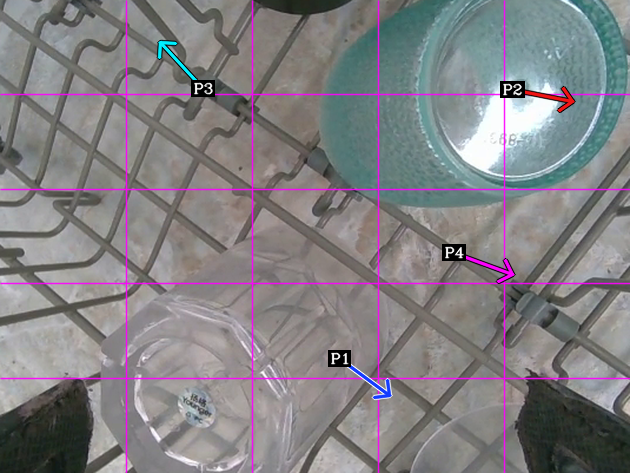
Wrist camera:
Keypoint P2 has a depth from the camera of twelve centimetres.
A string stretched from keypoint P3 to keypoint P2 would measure twenty-four centimetres.
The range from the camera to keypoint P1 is twenty-five centimetres.
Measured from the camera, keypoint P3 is twenty-eight centimetres away.
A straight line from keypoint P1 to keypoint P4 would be nine centimetres long.
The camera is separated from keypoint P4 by twenty-three centimetres.
